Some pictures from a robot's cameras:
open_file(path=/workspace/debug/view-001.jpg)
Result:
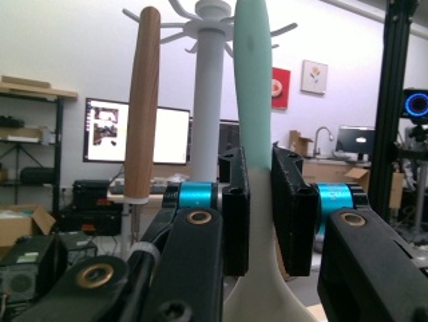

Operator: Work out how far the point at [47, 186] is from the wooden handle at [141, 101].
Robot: about 2.89 m
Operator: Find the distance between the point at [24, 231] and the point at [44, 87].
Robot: about 1.27 m
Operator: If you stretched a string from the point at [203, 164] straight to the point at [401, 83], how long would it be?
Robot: about 1.45 m
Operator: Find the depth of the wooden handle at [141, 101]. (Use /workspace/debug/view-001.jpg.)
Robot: about 0.18 m
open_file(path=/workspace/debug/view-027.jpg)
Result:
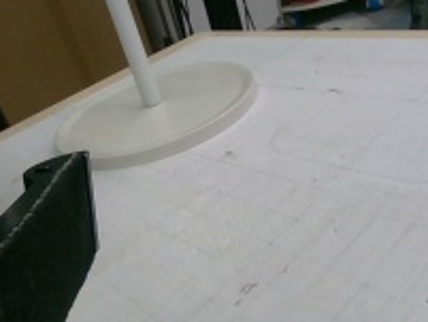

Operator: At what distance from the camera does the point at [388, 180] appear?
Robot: about 0.27 m
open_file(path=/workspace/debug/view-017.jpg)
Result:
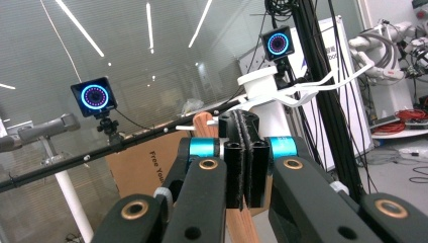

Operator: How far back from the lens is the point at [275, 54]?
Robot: about 1.05 m
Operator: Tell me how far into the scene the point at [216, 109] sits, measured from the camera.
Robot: about 1.05 m
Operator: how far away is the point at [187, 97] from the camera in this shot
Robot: about 2.59 m
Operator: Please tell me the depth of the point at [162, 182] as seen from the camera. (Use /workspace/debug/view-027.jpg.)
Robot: about 0.35 m
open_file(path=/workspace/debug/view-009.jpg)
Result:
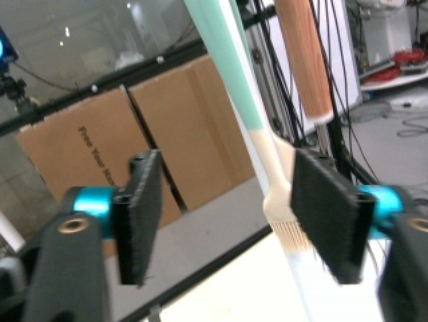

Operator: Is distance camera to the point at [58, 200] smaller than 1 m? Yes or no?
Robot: no
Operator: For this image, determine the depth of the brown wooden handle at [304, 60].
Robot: about 0.17 m
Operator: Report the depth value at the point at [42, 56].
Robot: about 2.17 m
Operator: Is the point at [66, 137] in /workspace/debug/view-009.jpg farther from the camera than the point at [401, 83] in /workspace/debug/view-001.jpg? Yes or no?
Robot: yes
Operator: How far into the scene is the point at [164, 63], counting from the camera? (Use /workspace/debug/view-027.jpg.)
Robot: about 0.64 m
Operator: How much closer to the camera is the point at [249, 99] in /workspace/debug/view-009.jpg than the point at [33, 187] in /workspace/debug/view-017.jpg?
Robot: 1.91 m
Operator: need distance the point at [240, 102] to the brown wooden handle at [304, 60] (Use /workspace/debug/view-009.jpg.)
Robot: about 0.04 m
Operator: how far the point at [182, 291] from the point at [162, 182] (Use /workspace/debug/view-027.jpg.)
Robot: about 0.12 m
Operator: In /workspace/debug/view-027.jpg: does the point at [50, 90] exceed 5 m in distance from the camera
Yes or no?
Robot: no
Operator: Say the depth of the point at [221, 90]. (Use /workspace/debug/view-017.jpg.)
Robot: about 2.70 m
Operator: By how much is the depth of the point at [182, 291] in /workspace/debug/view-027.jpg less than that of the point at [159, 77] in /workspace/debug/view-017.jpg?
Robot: 2.27 m
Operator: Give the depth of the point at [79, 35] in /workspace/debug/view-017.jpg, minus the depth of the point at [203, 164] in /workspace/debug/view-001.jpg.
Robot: 2.09 m
